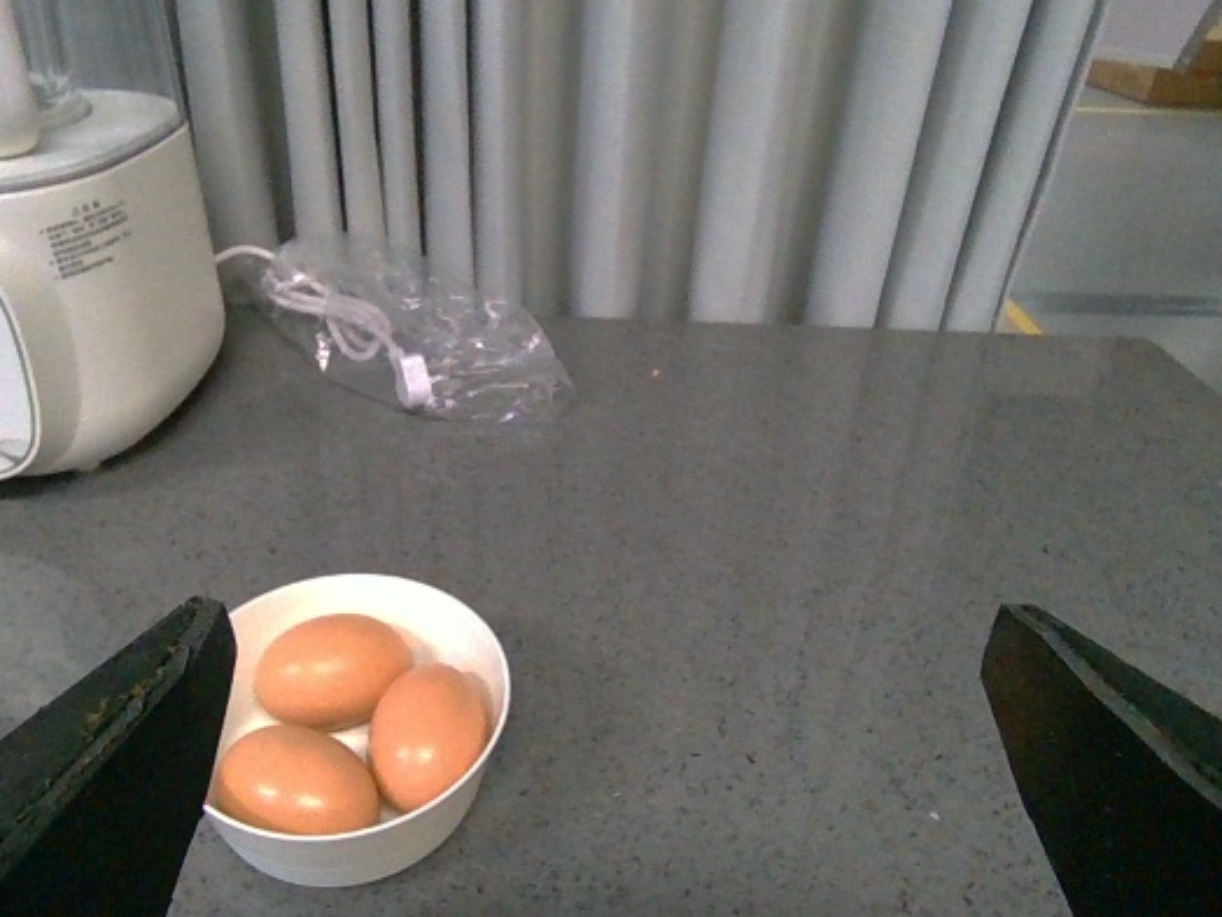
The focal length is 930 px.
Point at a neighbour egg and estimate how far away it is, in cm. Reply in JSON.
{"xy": [285, 780], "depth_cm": 29.7}
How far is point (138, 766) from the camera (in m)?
0.082
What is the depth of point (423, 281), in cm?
65.3
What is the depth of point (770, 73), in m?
0.611
